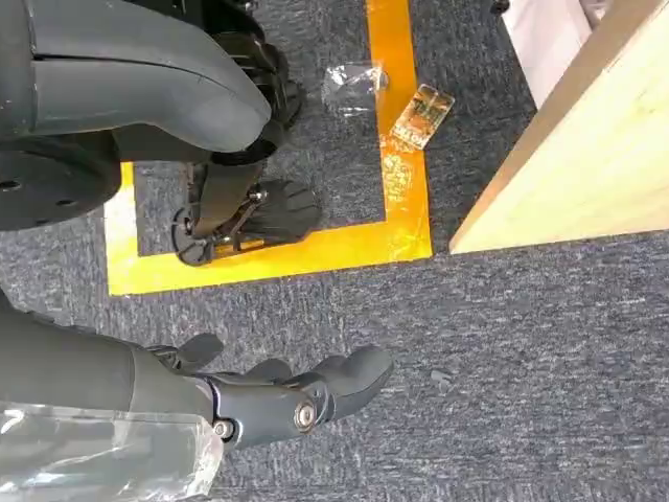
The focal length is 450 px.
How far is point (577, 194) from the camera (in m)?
0.30
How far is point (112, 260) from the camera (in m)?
0.79
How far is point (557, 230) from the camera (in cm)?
49.1
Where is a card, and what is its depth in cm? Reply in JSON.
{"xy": [421, 112], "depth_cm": 65.8}
